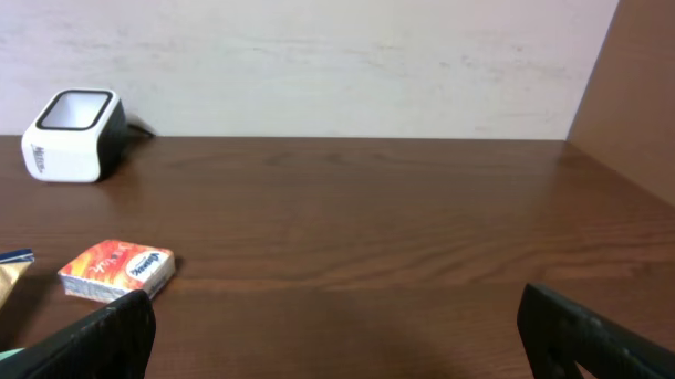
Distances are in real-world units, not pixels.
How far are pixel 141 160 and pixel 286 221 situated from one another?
0.254m

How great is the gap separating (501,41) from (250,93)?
0.399 metres

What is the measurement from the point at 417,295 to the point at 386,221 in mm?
111

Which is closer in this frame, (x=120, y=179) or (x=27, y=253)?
(x=27, y=253)

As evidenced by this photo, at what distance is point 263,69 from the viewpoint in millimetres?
541

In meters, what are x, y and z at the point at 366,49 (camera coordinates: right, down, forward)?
(0.044, -0.212, 0.544)

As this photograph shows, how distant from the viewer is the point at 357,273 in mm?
335

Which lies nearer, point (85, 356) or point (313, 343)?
point (85, 356)

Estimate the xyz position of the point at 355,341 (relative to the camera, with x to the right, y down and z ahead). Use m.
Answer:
(0.014, 0.116, 0.272)

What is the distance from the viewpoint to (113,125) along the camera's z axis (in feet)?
1.512

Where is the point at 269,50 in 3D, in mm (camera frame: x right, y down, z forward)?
(-101, -206, 529)

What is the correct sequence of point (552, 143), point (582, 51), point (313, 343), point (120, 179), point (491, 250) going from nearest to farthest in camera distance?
point (313, 343), point (491, 250), point (120, 179), point (582, 51), point (552, 143)

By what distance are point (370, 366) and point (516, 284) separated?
16.9 centimetres

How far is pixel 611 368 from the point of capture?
67 millimetres

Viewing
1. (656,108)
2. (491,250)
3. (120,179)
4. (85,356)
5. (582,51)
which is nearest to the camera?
(85,356)

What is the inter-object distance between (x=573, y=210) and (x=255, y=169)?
0.419m

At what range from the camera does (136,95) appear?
539 millimetres

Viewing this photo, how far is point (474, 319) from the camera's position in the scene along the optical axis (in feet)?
0.975

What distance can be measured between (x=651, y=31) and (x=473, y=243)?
1.376ft

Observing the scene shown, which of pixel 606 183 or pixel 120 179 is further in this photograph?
pixel 606 183

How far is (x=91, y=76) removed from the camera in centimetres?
51.8

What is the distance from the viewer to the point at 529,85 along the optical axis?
0.602m

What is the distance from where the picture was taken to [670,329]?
0.302m
